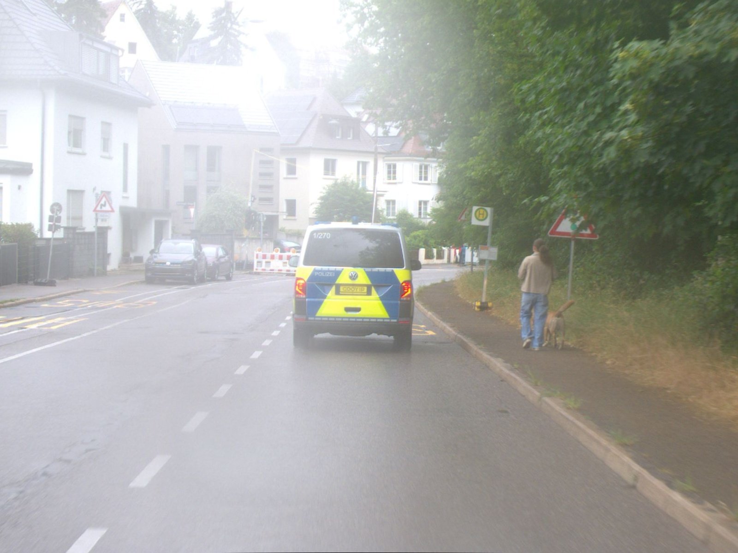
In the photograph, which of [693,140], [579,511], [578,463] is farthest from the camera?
[693,140]

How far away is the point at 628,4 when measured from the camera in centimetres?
1549

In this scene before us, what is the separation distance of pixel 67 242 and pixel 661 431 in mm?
39282

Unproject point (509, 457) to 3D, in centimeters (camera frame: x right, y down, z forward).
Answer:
(108, 138, 1214)

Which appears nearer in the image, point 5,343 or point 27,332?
point 5,343

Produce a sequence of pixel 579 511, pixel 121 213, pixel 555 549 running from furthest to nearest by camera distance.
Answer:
pixel 121 213 → pixel 579 511 → pixel 555 549

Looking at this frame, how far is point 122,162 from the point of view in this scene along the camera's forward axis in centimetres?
6721

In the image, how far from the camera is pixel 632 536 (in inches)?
341

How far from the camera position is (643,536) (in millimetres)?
8741

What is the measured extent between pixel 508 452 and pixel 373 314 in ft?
36.2

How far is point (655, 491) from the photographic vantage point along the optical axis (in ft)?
32.4

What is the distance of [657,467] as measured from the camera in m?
10.6

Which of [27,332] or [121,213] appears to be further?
[121,213]

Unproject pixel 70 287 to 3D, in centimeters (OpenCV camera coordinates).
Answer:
(-855, 31, 4518)

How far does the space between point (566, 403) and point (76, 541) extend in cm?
748

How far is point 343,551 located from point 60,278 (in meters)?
42.6

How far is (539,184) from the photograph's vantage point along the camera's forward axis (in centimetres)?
3582

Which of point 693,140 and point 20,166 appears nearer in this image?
point 693,140

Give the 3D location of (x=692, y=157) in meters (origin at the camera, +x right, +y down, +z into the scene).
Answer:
(2.76, -1.01, 13.55)

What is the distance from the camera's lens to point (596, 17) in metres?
17.1

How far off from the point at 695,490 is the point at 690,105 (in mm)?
4245

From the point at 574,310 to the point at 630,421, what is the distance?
14236 mm

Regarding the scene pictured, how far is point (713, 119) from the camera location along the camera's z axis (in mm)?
13747
